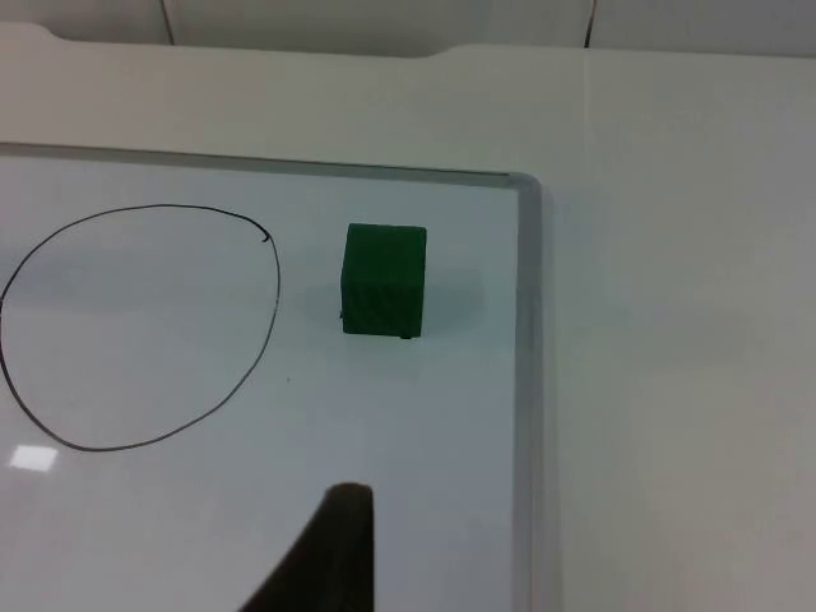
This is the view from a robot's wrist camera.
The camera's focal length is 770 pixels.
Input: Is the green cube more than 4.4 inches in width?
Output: no
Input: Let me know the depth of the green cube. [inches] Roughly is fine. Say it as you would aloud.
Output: eighteen inches
